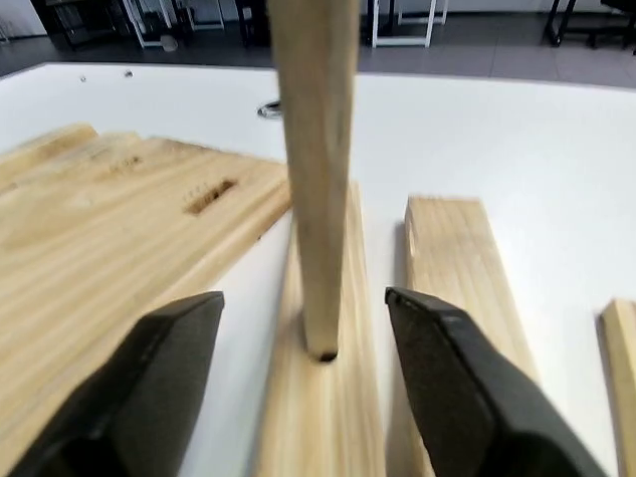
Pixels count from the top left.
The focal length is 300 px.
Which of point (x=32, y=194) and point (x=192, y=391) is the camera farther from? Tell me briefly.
It would be point (x=32, y=194).

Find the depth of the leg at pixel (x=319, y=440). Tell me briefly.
About 3.5 inches.

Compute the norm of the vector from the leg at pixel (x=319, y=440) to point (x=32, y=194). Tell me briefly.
It's about 10.4 inches.

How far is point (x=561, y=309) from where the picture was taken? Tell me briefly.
Maybe 5.3 inches.

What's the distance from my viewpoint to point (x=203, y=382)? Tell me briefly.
It's 3.2 inches away.

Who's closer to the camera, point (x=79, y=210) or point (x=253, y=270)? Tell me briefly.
Point (x=253, y=270), it seems.

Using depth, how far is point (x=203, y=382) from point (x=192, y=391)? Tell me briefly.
That's roughly 0.3 inches.

